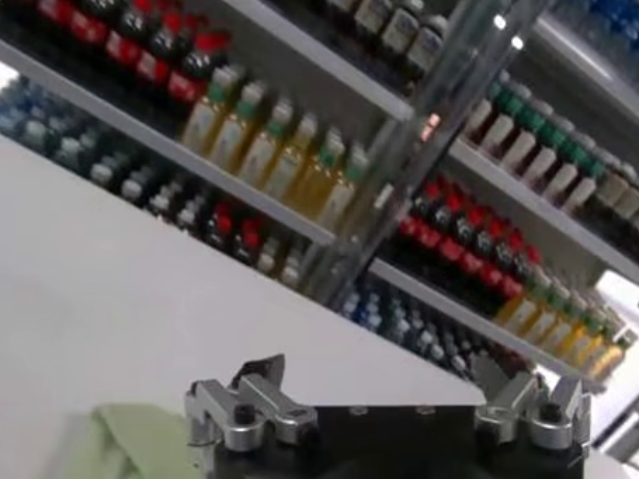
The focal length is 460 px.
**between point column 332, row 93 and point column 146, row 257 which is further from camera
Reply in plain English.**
I'd go with point column 332, row 93.

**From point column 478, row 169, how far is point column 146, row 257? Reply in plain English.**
~867 mm

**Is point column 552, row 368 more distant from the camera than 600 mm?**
Yes.

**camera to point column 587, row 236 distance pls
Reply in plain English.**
Looks like 1181 mm.

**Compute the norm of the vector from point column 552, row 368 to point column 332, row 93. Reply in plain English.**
1033 mm

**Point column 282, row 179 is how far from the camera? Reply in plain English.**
About 1123 mm from the camera.

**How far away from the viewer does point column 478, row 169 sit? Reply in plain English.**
It's roughly 1123 mm from the lens.

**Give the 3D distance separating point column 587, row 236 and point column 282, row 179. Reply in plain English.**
Straight line: 814 mm.

